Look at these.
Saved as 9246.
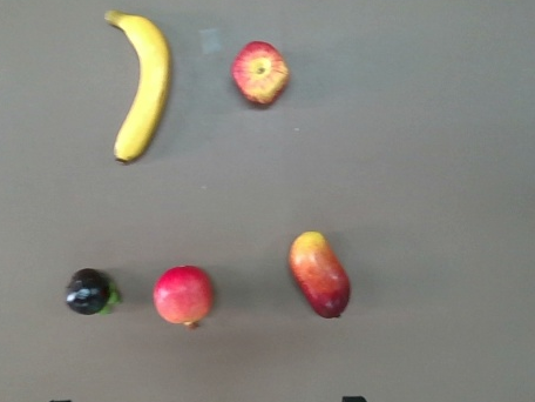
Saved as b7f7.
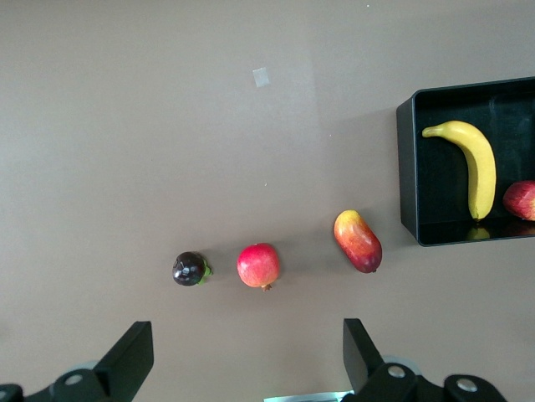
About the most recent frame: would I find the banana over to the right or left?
Right.
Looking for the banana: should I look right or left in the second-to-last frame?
Left.
